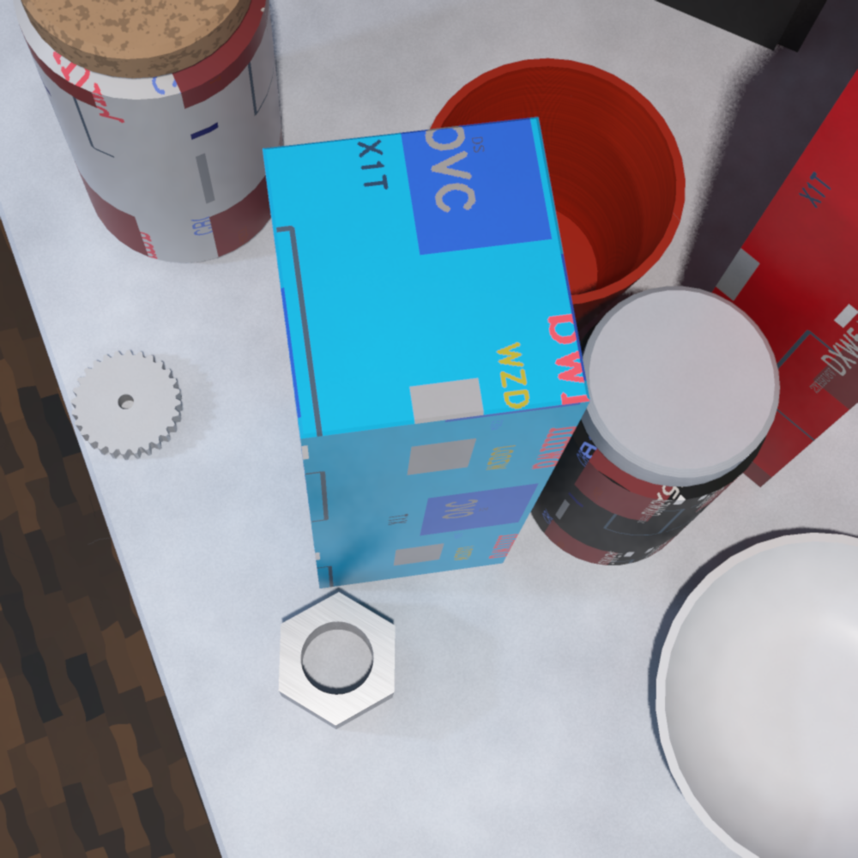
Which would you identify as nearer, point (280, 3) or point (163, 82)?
point (163, 82)

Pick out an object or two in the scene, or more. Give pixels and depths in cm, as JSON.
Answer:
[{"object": "box", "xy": [424, 342], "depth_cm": 34.3}, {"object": "nut", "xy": [318, 624], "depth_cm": 51.2}]

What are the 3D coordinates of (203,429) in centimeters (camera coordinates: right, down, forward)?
(-8.1, 0.0, 54.9)

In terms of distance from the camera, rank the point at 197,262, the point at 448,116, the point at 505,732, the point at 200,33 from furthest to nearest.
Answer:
the point at 197,262, the point at 505,732, the point at 448,116, the point at 200,33

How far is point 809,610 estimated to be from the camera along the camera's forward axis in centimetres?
53.6

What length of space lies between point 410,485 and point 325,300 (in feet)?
0.234

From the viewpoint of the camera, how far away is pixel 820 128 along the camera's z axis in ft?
1.158

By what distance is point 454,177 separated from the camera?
1.163ft

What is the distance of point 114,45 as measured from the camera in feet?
1.373

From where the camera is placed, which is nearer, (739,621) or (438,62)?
(739,621)

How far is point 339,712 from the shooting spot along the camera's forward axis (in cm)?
50.5

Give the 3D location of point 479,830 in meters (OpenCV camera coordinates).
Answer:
(0.017, 0.137, 0.517)

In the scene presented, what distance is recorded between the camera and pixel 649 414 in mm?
421

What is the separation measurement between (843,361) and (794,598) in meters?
0.130

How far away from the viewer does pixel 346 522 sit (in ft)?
1.418

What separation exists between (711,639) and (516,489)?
0.140m

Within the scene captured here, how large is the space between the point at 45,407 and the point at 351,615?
912mm

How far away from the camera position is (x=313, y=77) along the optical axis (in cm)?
58.8
